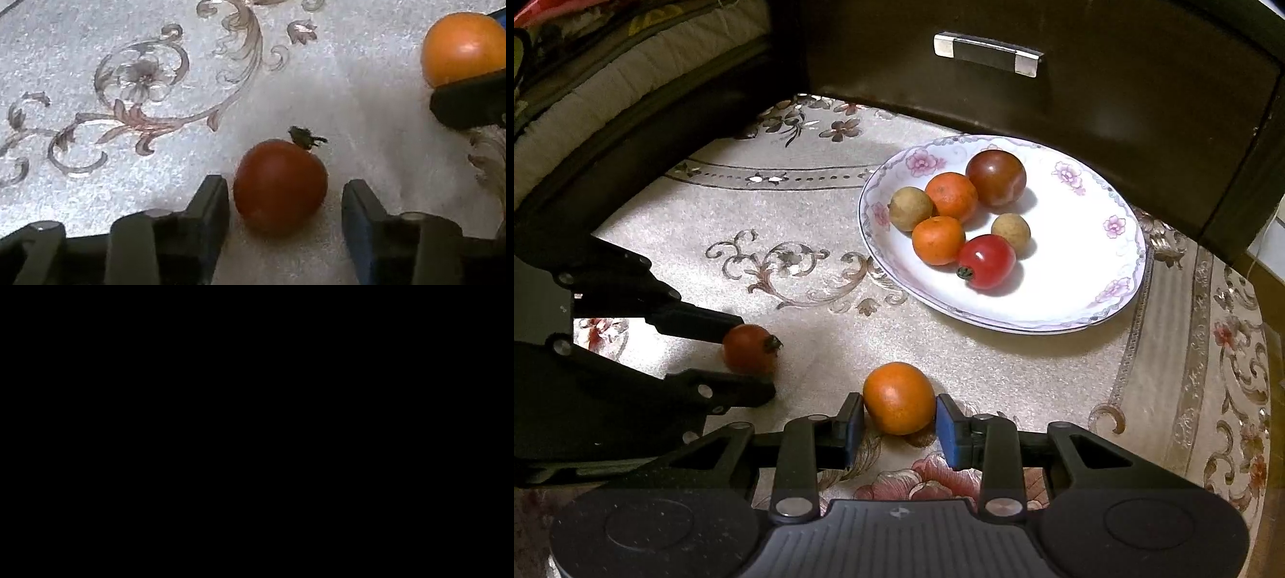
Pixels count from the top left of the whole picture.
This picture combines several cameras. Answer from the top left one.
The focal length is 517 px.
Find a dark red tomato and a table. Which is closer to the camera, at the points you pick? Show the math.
Dark red tomato: pixel (280, 188), depth ≈ 14.3 cm
Table: pixel (72, 20), depth ≈ 20.7 cm
Depths: 14.3 < 20.7
Closer: dark red tomato
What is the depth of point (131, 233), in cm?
9.3
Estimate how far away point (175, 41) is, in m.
0.202
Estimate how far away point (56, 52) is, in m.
0.198
